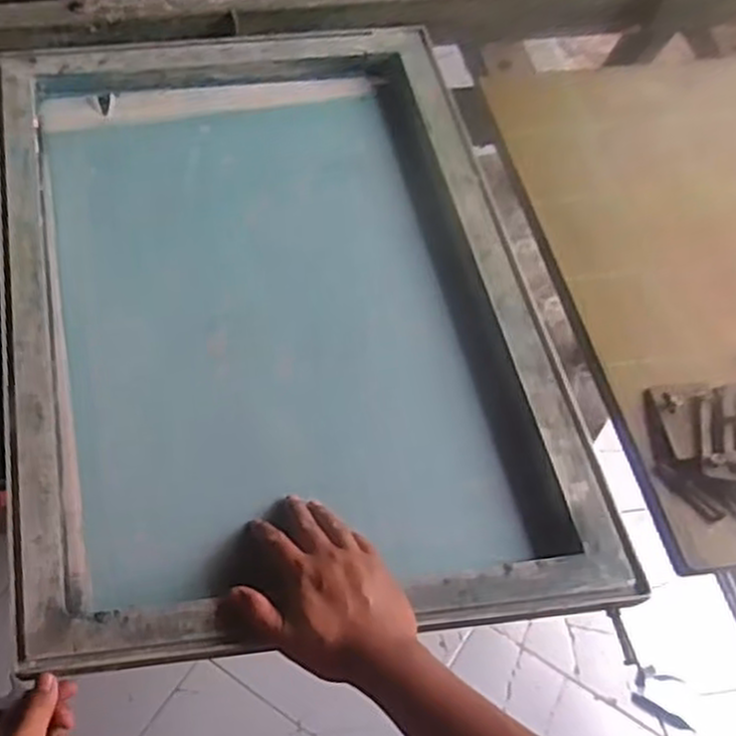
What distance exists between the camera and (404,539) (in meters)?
0.624

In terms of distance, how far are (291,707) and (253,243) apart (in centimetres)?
98.2

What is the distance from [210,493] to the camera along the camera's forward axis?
0.623 m

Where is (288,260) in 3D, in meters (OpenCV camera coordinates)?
(-0.082, -0.095, 0.766)

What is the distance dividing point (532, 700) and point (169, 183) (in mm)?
1197

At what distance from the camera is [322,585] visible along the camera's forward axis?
536mm

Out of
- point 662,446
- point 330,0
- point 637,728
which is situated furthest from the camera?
point 637,728

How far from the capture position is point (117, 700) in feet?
4.357

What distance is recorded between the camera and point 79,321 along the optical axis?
2.251 feet

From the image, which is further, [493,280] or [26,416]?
[493,280]

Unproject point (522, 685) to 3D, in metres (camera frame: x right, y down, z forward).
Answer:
(0.288, 0.617, 1.521)

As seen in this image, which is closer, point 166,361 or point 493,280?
point 166,361

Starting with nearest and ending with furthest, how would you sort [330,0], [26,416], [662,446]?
[26,416] < [662,446] < [330,0]

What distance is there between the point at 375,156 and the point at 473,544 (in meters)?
0.434

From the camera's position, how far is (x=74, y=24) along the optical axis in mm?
879

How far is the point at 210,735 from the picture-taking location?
1.346 meters

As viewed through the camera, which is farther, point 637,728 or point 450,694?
point 637,728

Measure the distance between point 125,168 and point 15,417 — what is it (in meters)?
0.322

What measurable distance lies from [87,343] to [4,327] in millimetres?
75

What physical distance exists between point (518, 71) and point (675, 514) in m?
0.574

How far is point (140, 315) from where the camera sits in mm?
706

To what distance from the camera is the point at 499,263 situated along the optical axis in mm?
804

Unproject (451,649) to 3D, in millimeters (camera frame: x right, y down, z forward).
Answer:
(157, 554, 1525)
